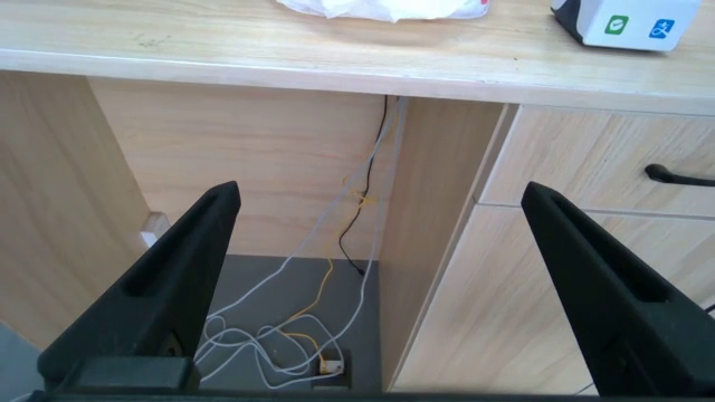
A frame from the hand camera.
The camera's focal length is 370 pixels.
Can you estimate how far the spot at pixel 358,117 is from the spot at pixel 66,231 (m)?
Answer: 0.723 m
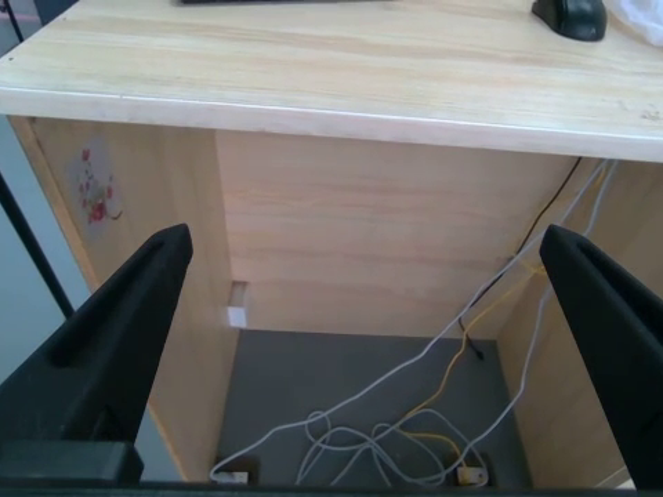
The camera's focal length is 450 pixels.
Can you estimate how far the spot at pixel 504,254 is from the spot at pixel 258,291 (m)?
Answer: 0.620 m
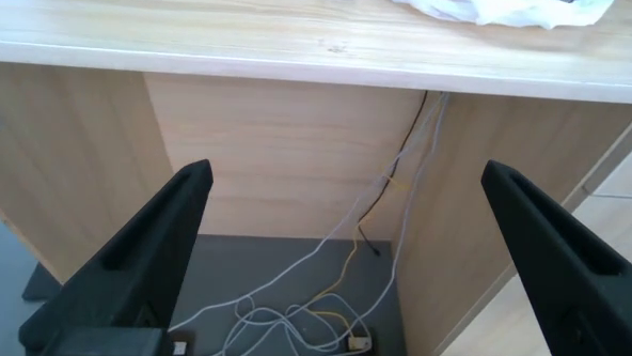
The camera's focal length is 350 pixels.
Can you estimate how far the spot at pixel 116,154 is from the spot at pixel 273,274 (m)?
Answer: 0.657 m
